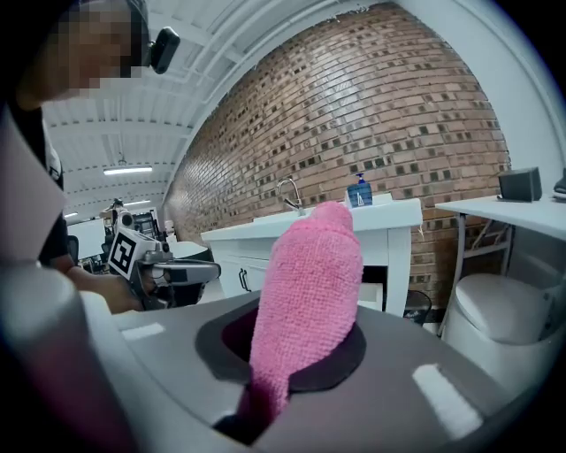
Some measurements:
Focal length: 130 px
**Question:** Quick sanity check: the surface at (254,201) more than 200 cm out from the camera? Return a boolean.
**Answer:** False

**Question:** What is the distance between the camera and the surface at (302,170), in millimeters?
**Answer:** About 858 mm.

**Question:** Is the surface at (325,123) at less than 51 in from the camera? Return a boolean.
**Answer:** True

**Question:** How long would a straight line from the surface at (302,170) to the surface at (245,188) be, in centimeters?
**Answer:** It comes to 61.7 cm.

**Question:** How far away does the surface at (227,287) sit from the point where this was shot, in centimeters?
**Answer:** That's 80.1 cm.

